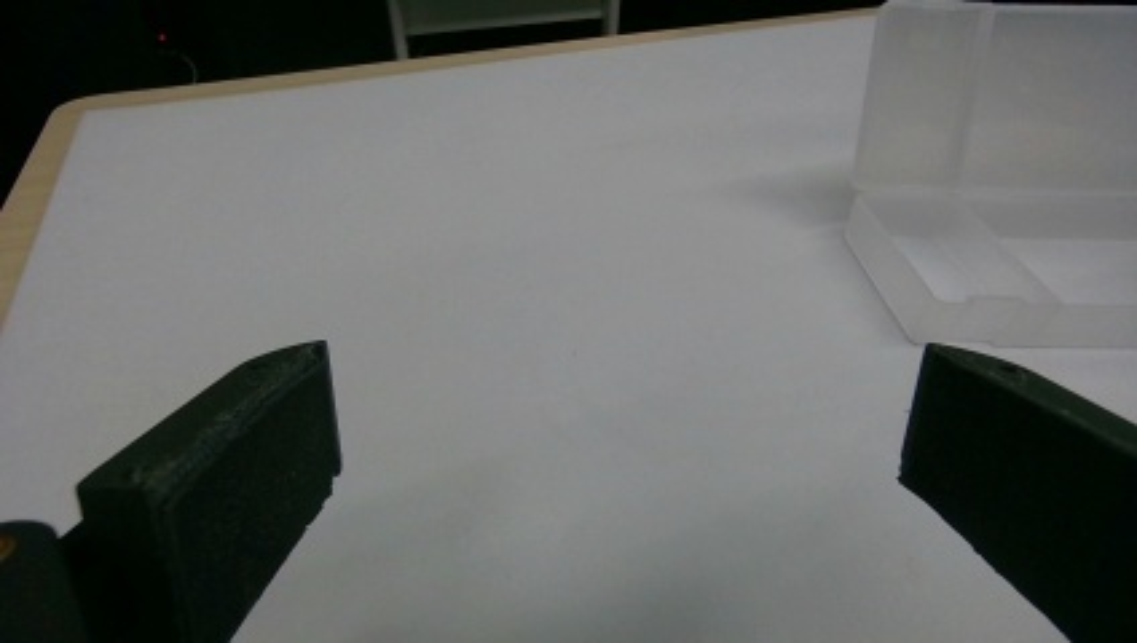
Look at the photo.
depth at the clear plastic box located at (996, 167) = 253 millimetres
